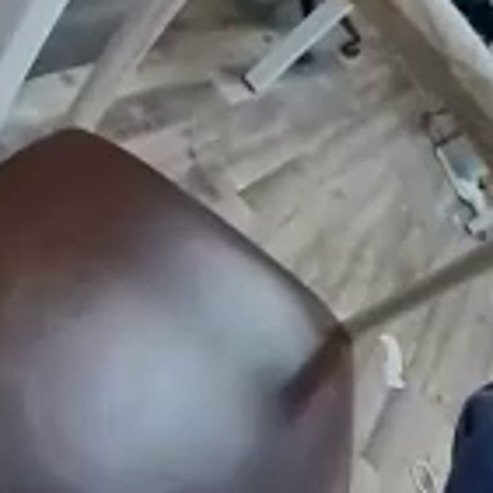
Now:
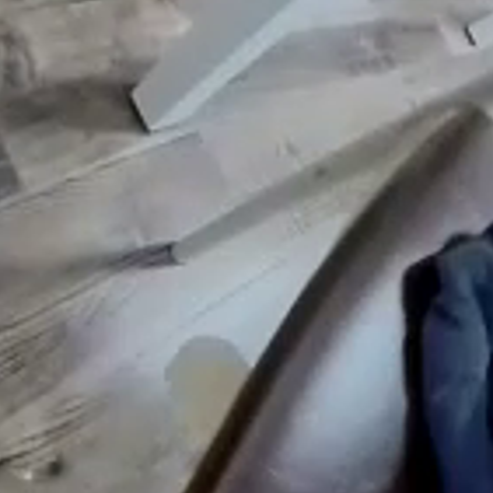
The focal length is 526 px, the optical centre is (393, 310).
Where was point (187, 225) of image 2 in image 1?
out of view
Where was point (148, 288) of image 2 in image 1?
out of view
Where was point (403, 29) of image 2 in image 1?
[174, 92]
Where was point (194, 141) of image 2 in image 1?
out of view
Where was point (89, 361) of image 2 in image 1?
out of view
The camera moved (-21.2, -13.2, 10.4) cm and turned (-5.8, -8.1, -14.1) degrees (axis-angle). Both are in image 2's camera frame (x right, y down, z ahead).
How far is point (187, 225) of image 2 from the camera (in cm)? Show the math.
In image 1: out of view, so can't triangulate
Depth ≈ 58.7 cm
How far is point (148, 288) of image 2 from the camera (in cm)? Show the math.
In image 1: out of view, so can't triangulate
Depth ≈ 54.2 cm
